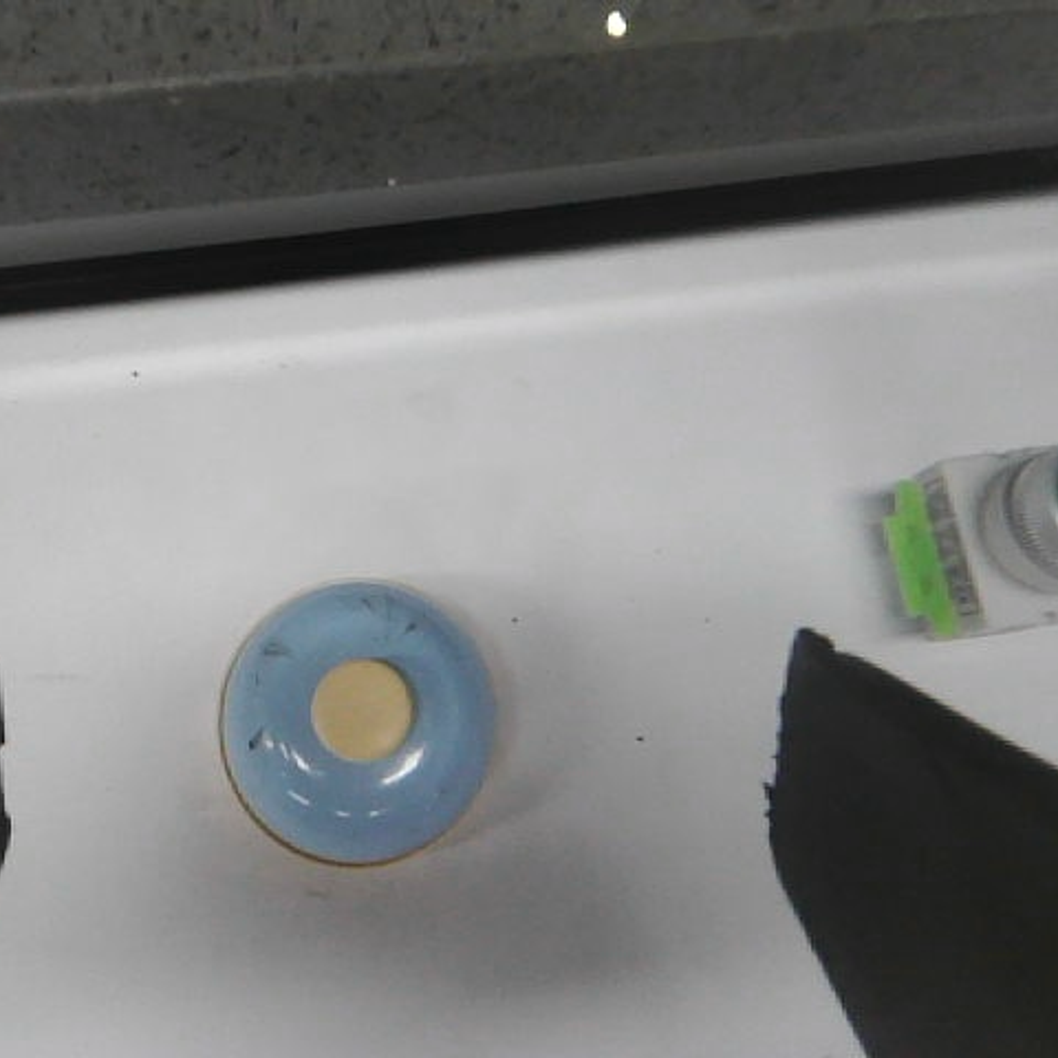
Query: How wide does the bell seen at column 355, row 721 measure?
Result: 58 millimeters
